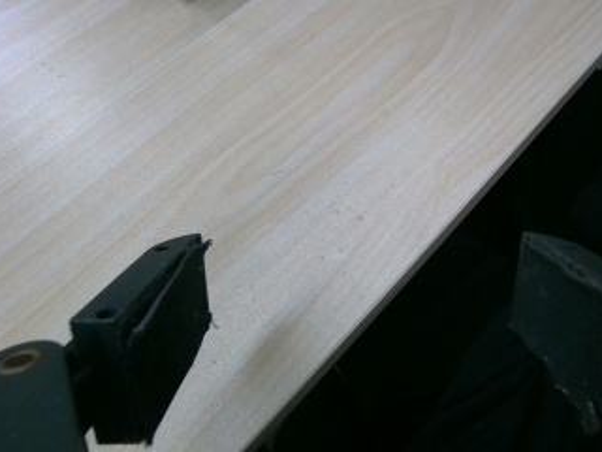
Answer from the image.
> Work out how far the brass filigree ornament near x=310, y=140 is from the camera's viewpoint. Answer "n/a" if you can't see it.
n/a
